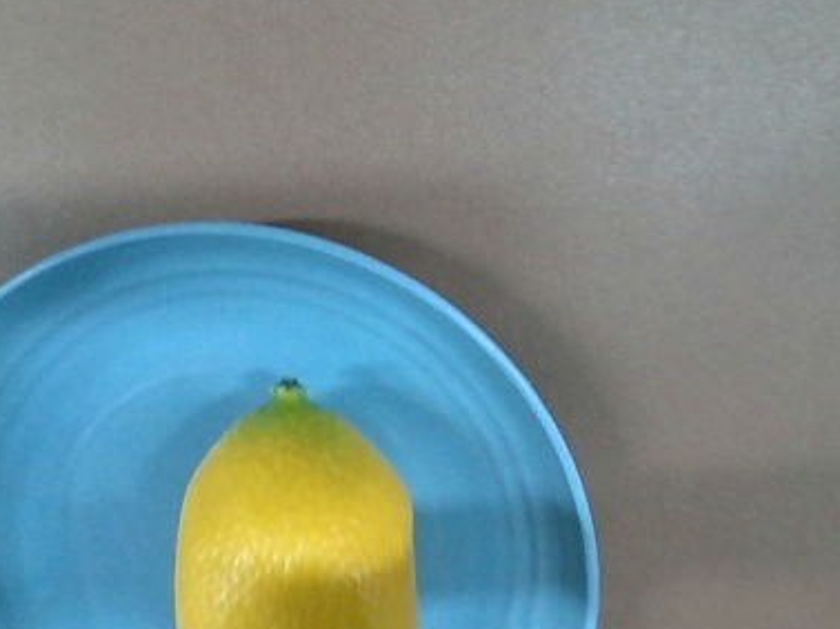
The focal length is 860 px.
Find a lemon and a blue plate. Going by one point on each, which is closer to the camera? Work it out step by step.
Lemon: at (298, 605), depth ≈ 19.2 cm
Blue plate: at (56, 423), depth ≈ 24.5 cm
Compare the depths: 19.2 < 24.5
Closer to the camera: lemon
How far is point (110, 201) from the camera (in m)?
0.238
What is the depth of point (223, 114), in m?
0.230
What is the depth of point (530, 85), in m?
0.222
